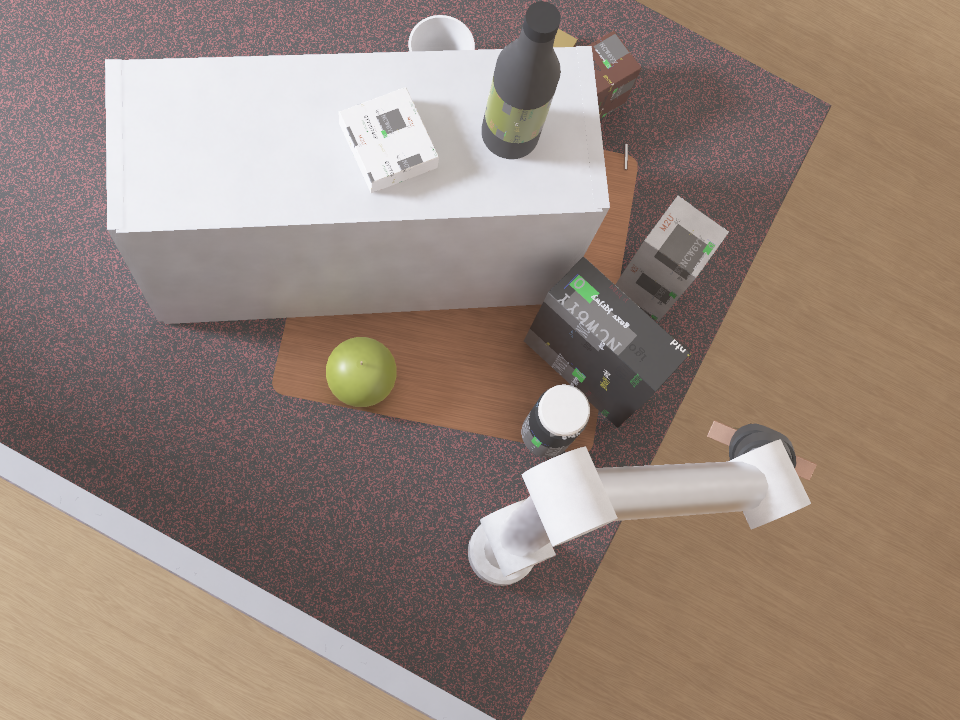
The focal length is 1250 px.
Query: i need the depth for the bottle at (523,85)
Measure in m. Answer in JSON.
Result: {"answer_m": 1.13}
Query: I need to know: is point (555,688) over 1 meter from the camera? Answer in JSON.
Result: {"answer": true}
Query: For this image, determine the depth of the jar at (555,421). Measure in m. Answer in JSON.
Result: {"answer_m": 1.40}
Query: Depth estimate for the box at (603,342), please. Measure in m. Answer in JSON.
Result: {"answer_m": 1.36}
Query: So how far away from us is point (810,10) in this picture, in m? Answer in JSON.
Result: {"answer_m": 2.62}
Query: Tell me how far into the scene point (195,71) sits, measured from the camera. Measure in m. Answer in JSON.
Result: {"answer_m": 1.26}
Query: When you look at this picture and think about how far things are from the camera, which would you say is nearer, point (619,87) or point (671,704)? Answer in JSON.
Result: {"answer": "point (619,87)"}
